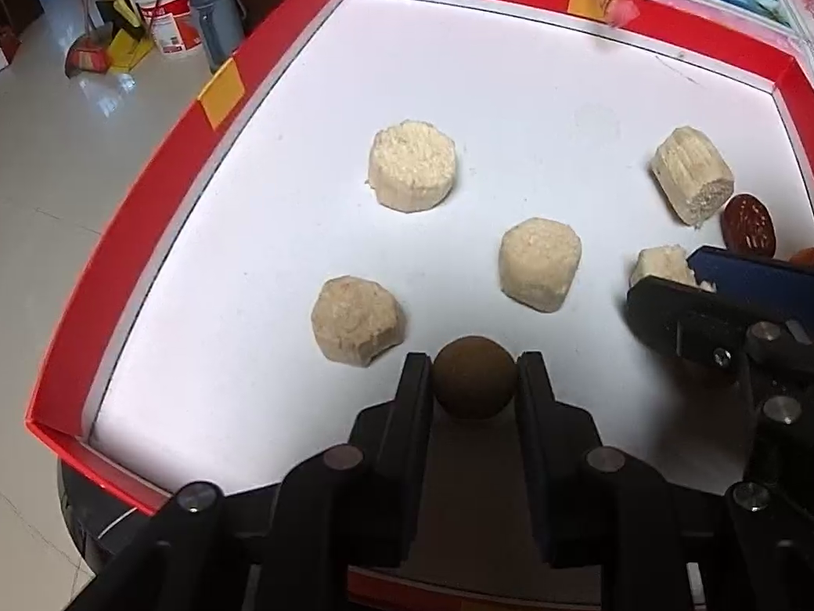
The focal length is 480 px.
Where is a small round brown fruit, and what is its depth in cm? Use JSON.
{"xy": [473, 370], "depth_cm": 11.0}
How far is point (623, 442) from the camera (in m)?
0.122
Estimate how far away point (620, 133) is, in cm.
19.2
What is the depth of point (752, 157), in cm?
19.6
